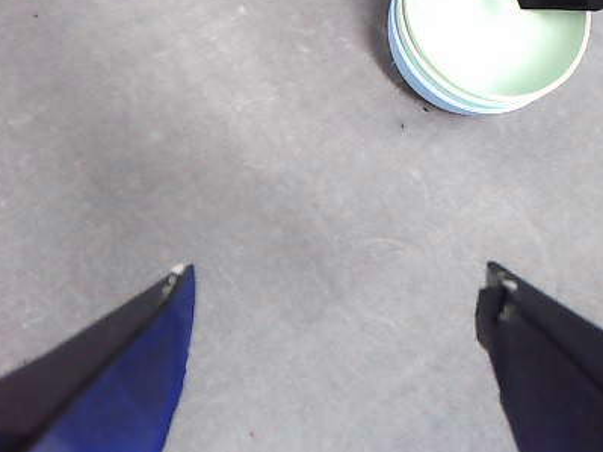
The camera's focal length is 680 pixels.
[request] I need to center on the stacked bowls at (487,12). Shift left or right?
[reply] The stacked bowls? right.
[request] The stacked bowls: still ahead of the fingertips after they advance 20 cm in the direction they face? Write 1 for yes and 0 for no.
[reply] 1
